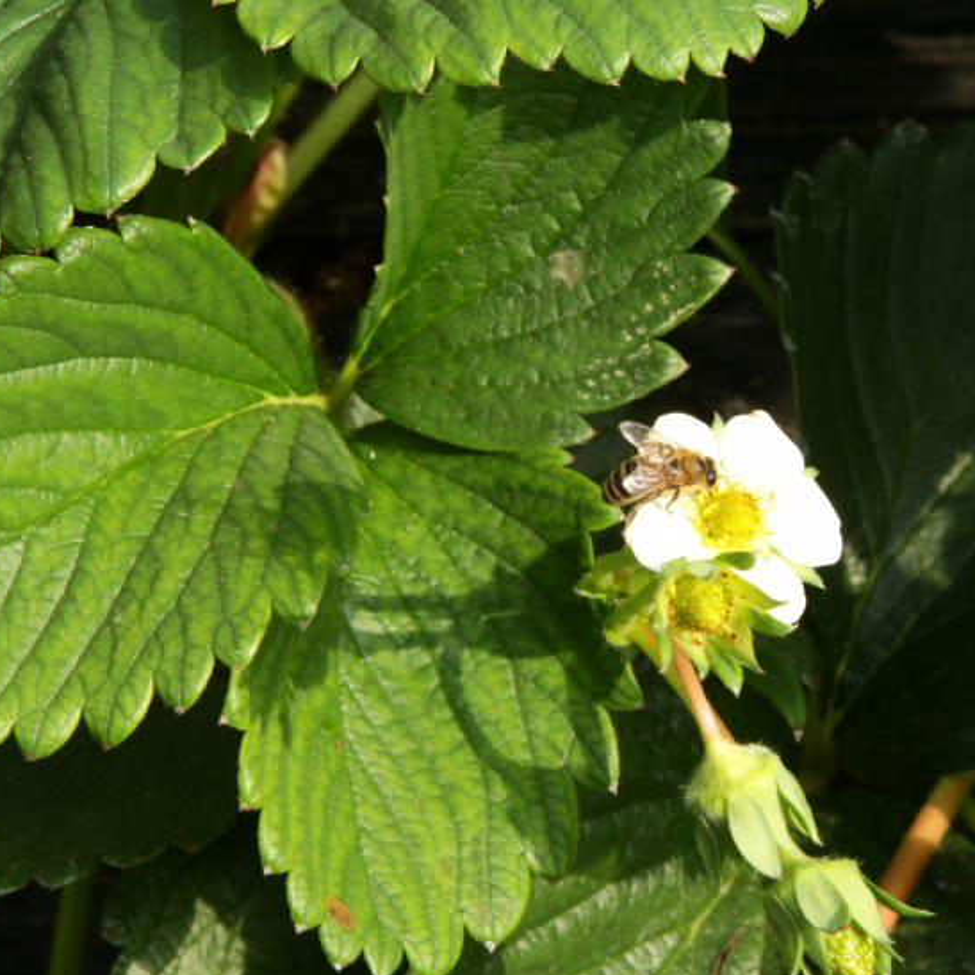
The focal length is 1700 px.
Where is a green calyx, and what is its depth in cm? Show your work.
Pixel: (685, 612)
Edges: (580, 583), (790, 631)
Apparent span = √((790 − 580)² + (631 − 583)²) = 215 px
Physical span ≈ 2.3 cm
Depth = focal length × physical span / apparent span = 1700 × 2.3 / 215 = 18.2 cm
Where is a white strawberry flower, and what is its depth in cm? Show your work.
Pixel: (744, 510)
Edges: (655, 430), (835, 560)
Apparent span = √((835 − 655)² + (560 − 430)²) = 222 px
Physical span ≈ 2.4 cm
Depth = focal length × physical span / apparent span = 1700 × 2.4 / 222 = 18.4 cm
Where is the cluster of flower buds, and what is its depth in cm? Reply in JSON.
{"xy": [713, 619], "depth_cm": 17.8}
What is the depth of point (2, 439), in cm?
18.5
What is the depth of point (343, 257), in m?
0.28
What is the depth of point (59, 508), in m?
0.19
